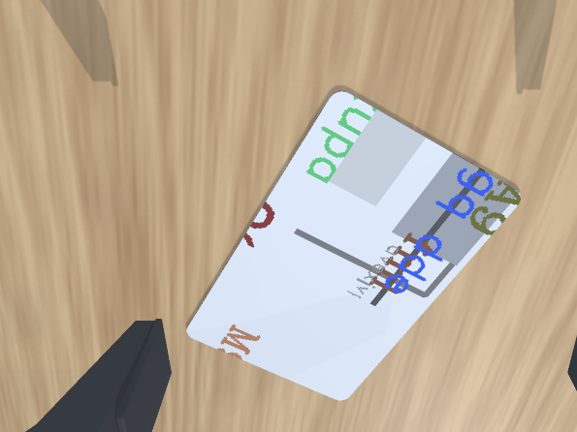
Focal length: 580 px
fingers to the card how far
33 millimeters

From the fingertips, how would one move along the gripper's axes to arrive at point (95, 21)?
left: 59 millimeters / up: 60 millimeters / forward: 33 millimeters

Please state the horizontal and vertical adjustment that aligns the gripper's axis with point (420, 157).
right: 13 millimeters / up: 29 millimeters

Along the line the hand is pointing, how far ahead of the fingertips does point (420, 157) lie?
32 millimeters

